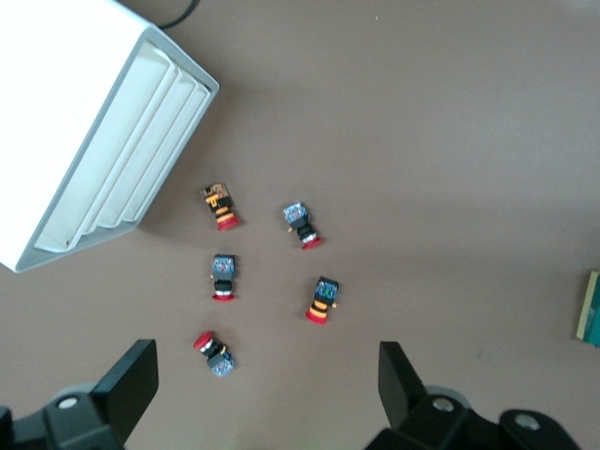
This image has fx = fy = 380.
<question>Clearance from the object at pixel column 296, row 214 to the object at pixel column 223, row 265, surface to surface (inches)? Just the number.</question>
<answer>4</answer>
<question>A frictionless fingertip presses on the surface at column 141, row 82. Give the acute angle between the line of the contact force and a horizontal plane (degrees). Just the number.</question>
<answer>17</answer>
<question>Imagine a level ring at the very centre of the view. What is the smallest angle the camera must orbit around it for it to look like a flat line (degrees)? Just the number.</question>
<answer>81</answer>
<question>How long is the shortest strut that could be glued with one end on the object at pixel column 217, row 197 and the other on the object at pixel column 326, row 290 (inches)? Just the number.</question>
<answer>7</answer>
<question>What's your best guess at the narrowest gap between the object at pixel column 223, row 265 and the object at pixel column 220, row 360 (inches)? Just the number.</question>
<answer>3</answer>
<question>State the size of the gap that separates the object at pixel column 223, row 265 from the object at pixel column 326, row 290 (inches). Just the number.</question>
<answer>5</answer>
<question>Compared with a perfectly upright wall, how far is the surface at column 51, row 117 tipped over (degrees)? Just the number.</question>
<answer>89</answer>
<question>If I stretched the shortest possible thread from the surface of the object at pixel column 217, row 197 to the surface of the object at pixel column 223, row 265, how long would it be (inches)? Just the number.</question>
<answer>2</answer>
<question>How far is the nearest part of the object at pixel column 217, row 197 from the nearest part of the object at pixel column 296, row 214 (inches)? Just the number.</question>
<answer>3</answer>
